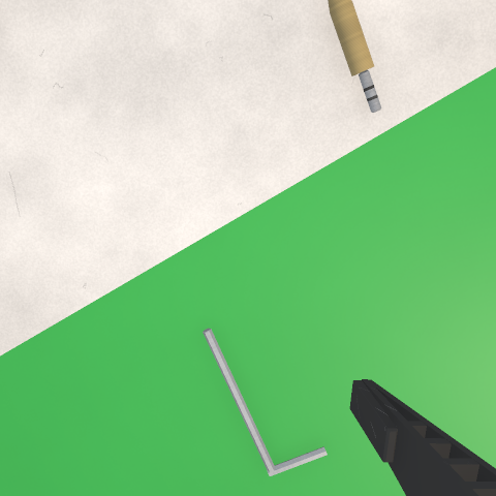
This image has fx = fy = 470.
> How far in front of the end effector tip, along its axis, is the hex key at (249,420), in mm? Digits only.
49
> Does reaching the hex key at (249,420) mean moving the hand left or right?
right
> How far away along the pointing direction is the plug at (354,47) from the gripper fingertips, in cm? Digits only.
4.8
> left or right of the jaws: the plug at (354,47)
right
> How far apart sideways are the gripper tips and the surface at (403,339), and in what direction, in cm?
right 8.8
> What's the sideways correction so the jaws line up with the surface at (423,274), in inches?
right 3.6
